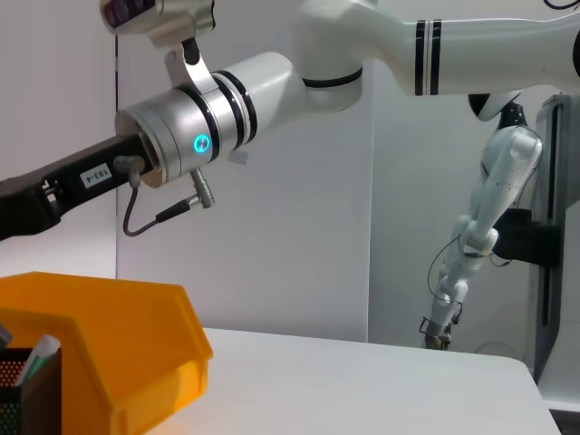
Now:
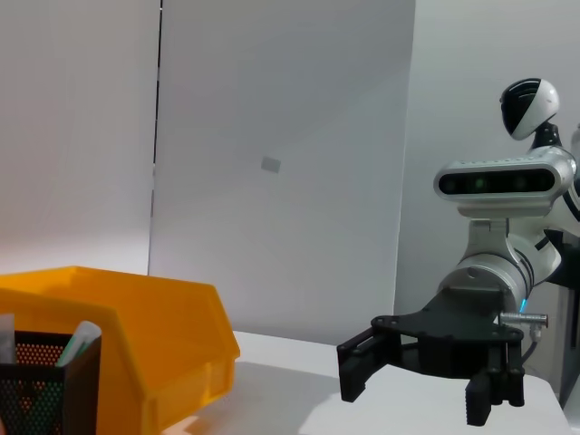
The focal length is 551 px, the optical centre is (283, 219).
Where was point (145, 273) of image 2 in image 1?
[113, 276]
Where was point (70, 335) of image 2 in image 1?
[30, 350]
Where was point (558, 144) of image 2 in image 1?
[524, 124]
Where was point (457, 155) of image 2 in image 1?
[425, 139]
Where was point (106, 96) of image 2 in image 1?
[62, 93]
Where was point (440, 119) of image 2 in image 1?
[408, 103]
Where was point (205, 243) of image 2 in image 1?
[174, 240]
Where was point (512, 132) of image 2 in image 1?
[478, 114]
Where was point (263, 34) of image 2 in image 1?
[223, 24]
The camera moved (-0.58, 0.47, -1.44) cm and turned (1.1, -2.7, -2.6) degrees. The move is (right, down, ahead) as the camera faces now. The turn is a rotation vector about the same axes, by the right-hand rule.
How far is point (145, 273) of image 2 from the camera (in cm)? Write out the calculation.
Same point in image 1: (113, 276)
Lens distortion: small
Without the rotation = (113, 276) rotated by (-1.1, 2.7, 2.6) degrees = (138, 279)
Shift in x = 138 - 145 = -7 px, too small to triangulate
Depth by eye ≈ 90.2 cm
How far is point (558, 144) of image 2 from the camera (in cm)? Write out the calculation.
Same point in image 1: (524, 124)
Lens distortion: small
Without the rotation = (524, 124) rotated by (-1.1, 2.7, 2.6) degrees = (559, 145)
Shift in x = 559 - 558 = 1 px, too small to triangulate
Depth by eye ≈ 181.5 cm
